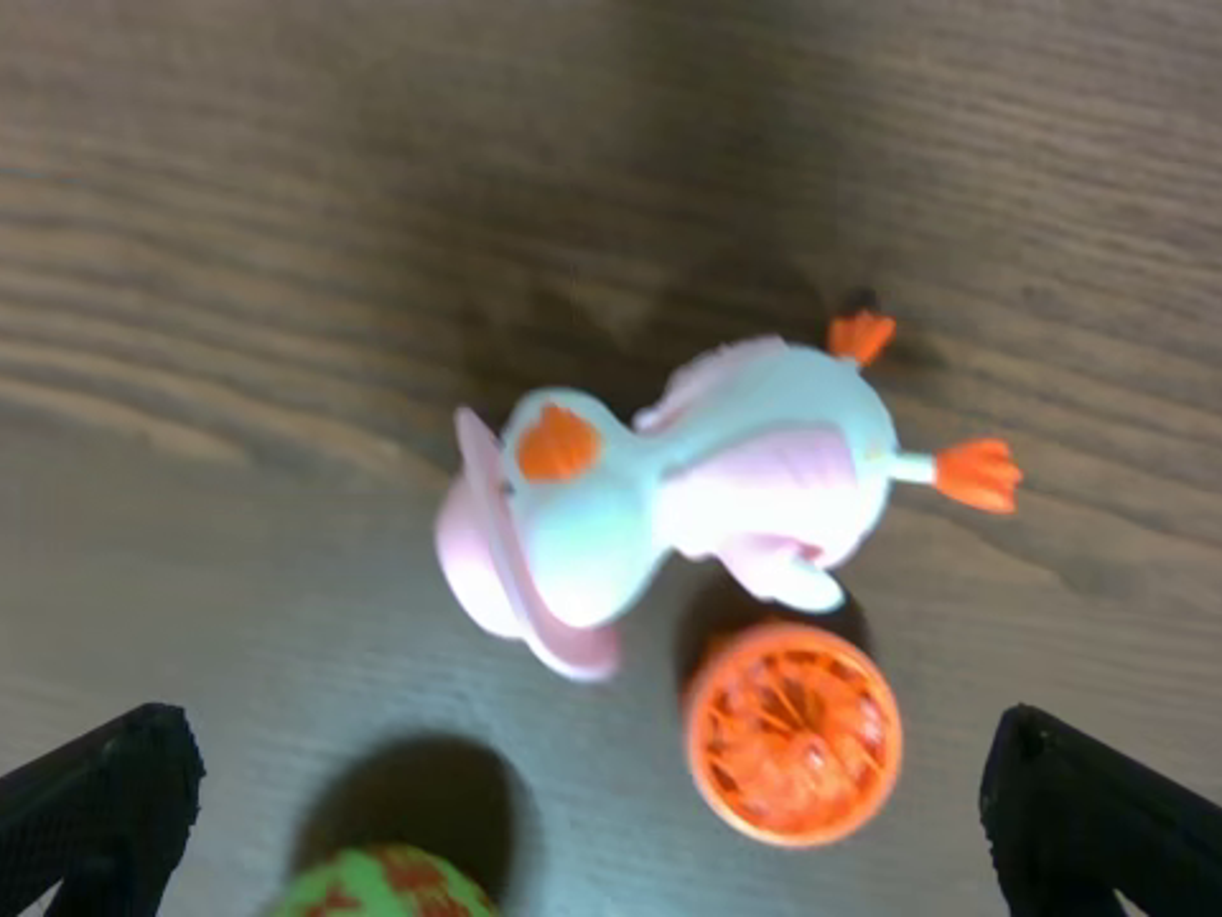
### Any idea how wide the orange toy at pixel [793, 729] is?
~51 millimetres

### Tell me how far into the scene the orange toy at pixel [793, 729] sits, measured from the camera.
~197 millimetres

